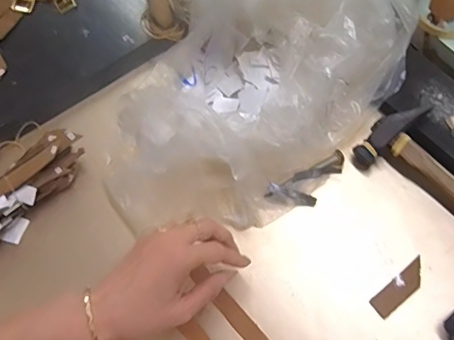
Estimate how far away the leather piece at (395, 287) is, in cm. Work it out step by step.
Edges: (371, 306), (420, 260)
Physical span ≈ 6.6 cm
Span in pixels = √((420 - 371)² + (306 - 260)²) = 67 px
Focal length ≈ 450 px
Depth = focal length × physical span / span in pixels = 450 × 6.6 / 67 = 44.3 cm
